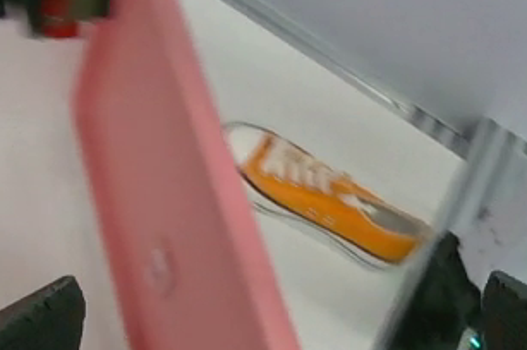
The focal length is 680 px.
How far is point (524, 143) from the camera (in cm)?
91.2
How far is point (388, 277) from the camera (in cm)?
74.5
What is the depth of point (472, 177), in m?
0.852
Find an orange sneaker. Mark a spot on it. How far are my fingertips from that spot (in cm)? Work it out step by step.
Where the fingertips would meet: pixel (277, 286), depth ≈ 14.9 cm
Orange sneaker: pixel (296, 187), depth ≈ 70.4 cm
Forward = object depth - fingertip depth = 70.4 - 14.9 = 55.5 cm
Right of the fingertips ≈ 1.4 cm
Down from the fingertips ≈ -3.4 cm
Total distance = sqrt(forward^2 + right^2 + down^2) = sqrt(55.5^2 + 1.4^2 + (-3.4)^2) = 55.6 cm
